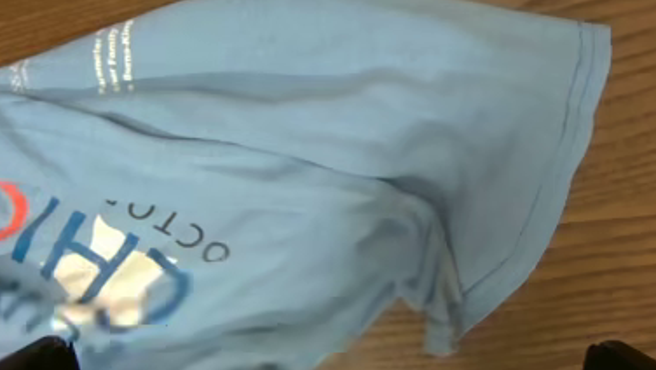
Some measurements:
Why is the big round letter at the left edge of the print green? It isn't green; it's red.
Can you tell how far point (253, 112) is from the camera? 30.4 centimeters
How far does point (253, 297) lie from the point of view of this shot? 31.6 centimeters
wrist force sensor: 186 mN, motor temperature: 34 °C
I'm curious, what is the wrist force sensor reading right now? 186 mN
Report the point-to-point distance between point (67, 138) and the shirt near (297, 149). 13.3 centimeters
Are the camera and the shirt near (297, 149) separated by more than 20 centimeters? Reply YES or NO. YES
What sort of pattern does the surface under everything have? Brown wood grain with streaky lines
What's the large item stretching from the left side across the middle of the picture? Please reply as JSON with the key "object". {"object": "shirt"}
